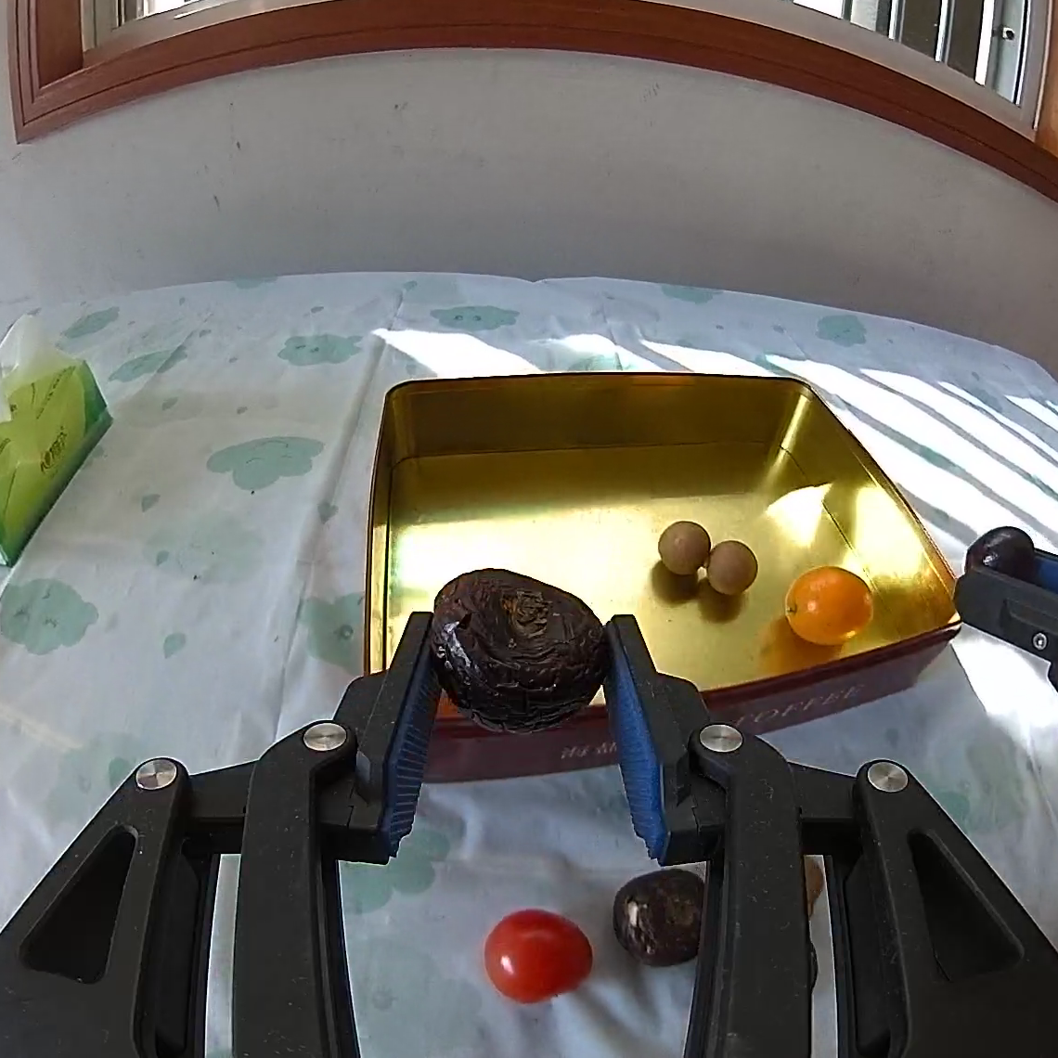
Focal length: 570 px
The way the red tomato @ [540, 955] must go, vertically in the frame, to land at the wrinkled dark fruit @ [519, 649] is up.
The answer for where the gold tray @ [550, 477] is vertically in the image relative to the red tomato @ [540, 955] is up.
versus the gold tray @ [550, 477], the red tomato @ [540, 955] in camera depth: closer
